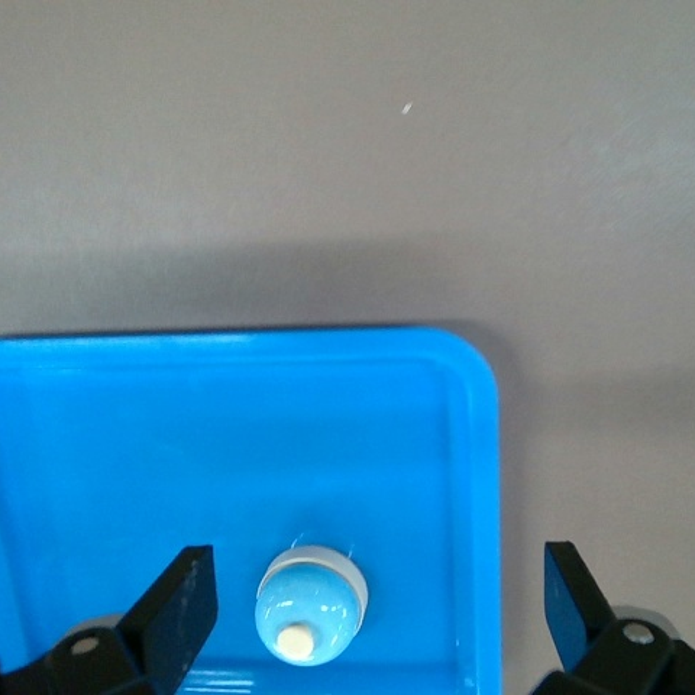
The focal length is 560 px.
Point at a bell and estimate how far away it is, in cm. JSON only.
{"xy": [309, 610], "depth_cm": 29.7}
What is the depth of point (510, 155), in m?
0.272
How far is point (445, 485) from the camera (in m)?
0.310
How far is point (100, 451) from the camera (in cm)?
32.6
